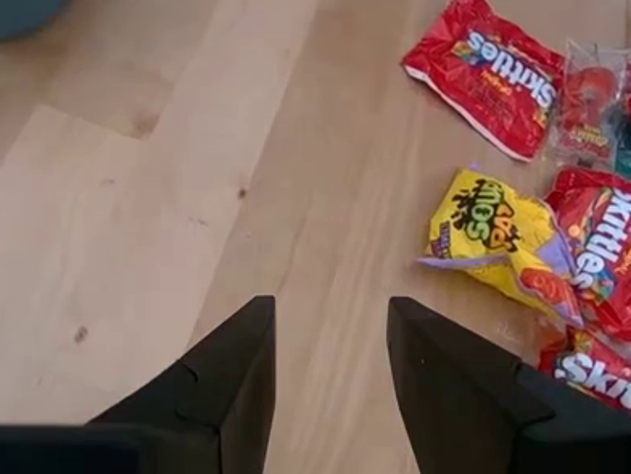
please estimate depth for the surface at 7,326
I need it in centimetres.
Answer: It's roughly 18.1 centimetres from the lens.
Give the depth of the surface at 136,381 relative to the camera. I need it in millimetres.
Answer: The camera is 188 millimetres from the surface at 136,381.
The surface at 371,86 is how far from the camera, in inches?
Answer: Approximately 10.4 inches.
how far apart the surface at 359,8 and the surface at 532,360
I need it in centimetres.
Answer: It's about 19.7 centimetres.
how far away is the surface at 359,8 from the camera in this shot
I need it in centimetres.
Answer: The surface at 359,8 sits about 28.0 centimetres away.
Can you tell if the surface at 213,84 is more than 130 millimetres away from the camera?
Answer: yes
